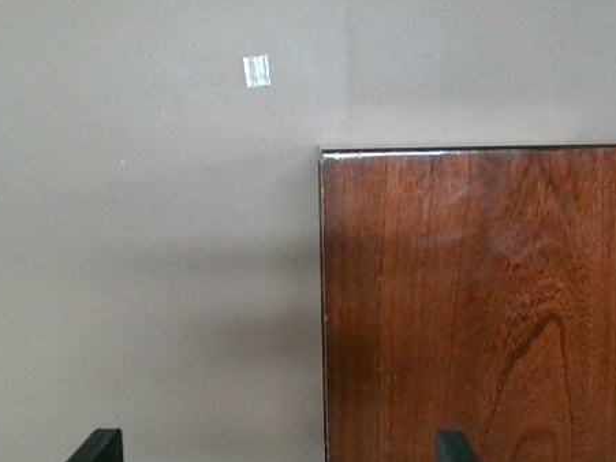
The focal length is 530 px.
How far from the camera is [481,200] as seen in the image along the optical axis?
1.135 feet

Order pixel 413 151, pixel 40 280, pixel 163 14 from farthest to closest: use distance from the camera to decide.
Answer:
pixel 40 280, pixel 163 14, pixel 413 151

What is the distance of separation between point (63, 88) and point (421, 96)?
1.185 feet

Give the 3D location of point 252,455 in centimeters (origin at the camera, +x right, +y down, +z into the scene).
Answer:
(-6.5, 25.9, 60.4)

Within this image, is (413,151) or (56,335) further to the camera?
(56,335)

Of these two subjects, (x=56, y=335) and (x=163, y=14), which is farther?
(x=56, y=335)

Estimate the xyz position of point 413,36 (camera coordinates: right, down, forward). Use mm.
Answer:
(105, -194, 529)

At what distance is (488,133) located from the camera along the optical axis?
1.788 ft

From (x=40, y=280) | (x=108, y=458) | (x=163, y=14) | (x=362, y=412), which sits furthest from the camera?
(x=40, y=280)

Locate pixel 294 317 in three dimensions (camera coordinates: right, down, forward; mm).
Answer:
(-15, 95, 577)

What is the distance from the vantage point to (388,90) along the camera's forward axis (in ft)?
1.764

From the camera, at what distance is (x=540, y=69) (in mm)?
534

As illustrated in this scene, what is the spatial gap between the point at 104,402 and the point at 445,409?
0.400m

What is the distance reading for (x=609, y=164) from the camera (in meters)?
0.343

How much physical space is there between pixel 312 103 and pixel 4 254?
36.3 centimetres

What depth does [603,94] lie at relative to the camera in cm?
53.9

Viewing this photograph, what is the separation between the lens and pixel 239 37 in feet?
1.733

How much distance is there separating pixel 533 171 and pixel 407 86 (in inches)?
8.90

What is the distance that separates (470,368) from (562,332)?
0.068 metres

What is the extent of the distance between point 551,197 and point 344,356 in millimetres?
174

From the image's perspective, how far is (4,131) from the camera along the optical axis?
54.2cm

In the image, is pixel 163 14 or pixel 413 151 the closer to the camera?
pixel 413 151

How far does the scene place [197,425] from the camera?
596 mm
